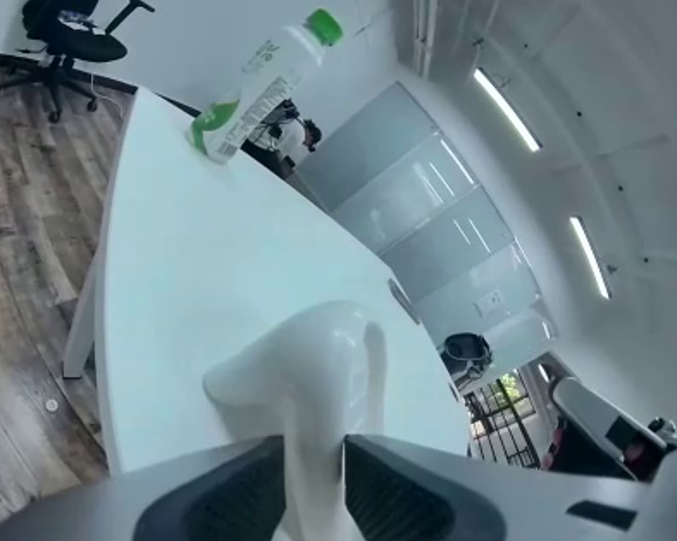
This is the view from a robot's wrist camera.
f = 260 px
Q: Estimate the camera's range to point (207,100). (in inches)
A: Depth: 91.5 in.
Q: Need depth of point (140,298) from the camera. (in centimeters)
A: That's 10.7 cm.
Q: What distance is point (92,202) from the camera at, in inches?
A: Depth: 34.3 in.
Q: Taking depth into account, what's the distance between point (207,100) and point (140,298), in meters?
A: I get 3.103 m.
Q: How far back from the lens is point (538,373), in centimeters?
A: 595.4 cm, roughly.
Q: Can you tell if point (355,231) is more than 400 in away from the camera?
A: no
